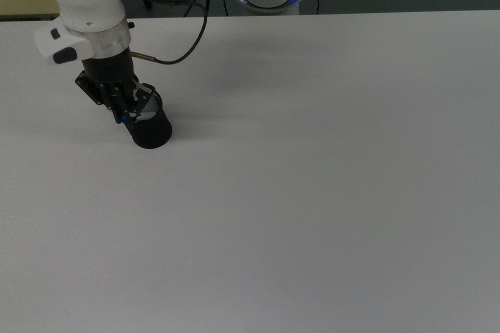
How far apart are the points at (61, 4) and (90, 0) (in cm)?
4.5
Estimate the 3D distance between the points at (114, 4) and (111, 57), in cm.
8.8
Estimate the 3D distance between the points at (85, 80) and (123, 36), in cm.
15.1
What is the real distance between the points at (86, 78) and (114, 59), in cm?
11.0
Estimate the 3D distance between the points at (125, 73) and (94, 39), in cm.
8.5
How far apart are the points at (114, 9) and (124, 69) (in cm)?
10.6
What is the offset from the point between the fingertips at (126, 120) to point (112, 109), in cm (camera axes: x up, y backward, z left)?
1.5, 3.5, 1.1
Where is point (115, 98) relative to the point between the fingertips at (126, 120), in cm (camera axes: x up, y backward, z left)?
3.4, 3.5, 0.6
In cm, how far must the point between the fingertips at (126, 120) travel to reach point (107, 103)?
5.5
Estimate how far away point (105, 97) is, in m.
0.761
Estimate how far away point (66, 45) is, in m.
0.621
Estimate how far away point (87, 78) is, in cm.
75.1
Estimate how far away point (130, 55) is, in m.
0.709
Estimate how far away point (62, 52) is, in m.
0.625
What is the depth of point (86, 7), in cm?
58.9
